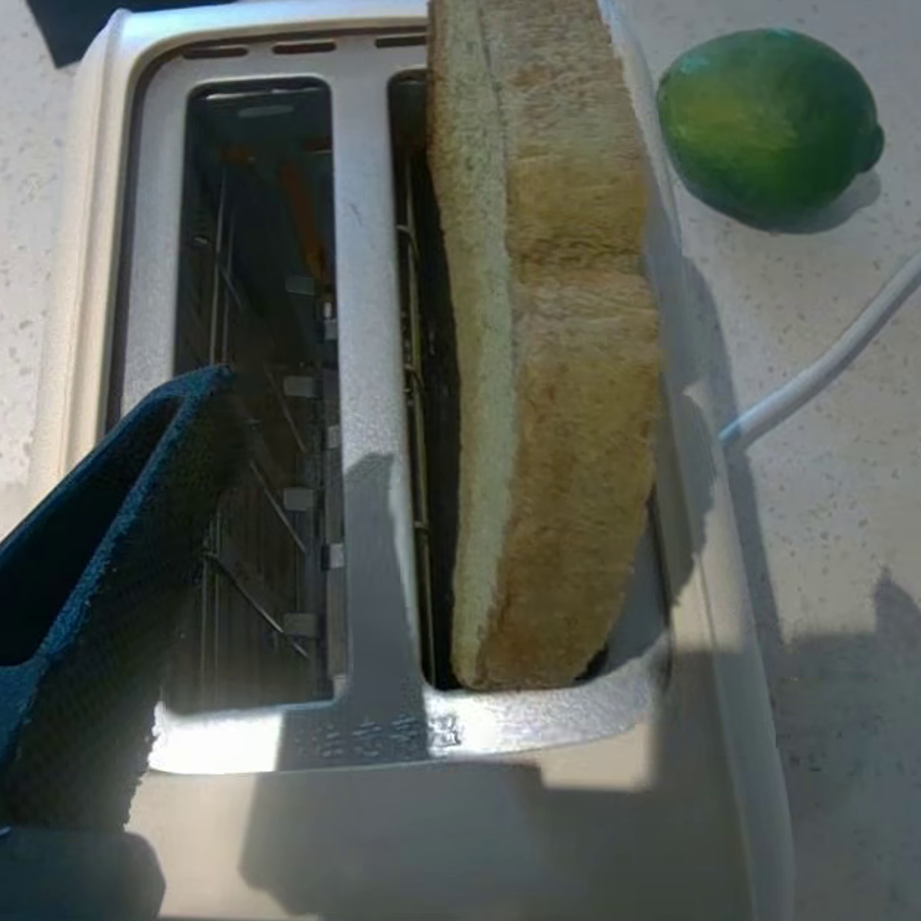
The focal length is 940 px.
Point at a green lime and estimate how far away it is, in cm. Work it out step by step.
Position in the image: (764, 97)
Edges: (726, 36), (813, 210)
Span in the image = sqrt((813 - 726)**2 + (210 - 36)**2) = 195 px
Physical span ~ 7.3 cm
Depth = focal length * physical span / span in the image = 940 * 7.3 / 195 = 35.2 cm
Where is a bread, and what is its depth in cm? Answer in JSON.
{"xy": [536, 148], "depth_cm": 11.1}
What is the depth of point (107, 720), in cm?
8.6
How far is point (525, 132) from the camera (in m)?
0.11
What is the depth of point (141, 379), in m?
0.17
